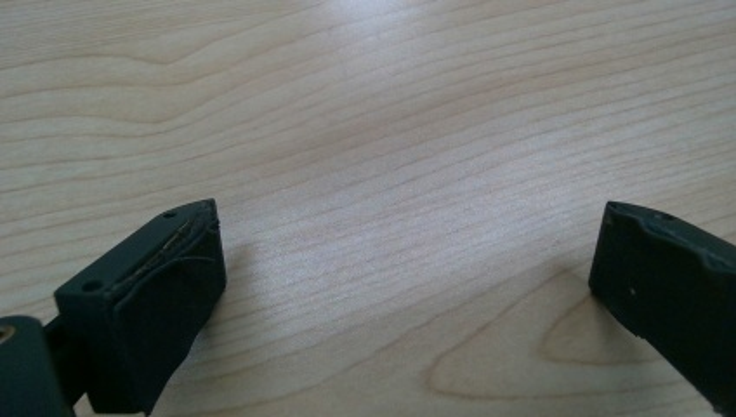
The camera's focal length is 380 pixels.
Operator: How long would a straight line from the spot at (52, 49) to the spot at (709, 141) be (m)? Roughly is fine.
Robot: ~0.22 m
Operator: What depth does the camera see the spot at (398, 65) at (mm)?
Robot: ~126 mm
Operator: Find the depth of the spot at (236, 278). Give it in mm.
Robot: ~97 mm
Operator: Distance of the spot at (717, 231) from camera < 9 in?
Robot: Yep
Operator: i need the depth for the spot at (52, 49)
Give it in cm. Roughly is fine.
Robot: ~13 cm
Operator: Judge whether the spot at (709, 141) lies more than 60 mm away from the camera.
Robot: Yep
